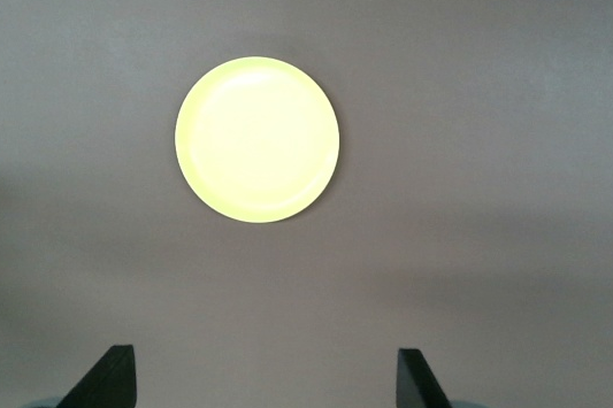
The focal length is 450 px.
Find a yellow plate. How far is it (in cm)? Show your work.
Position in the image: (255, 128)
Endpoints: (198, 81), (316, 198)
Span in pixels = sqrt((316 - 198)**2 + (198 - 81)**2) = 166 px
True span ~ 18.6 cm
Distance = focal length * true span / span in pixels = 450 * 18.6 / 166 = 50.4 cm
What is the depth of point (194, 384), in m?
0.577
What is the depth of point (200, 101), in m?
0.505
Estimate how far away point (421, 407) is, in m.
0.119
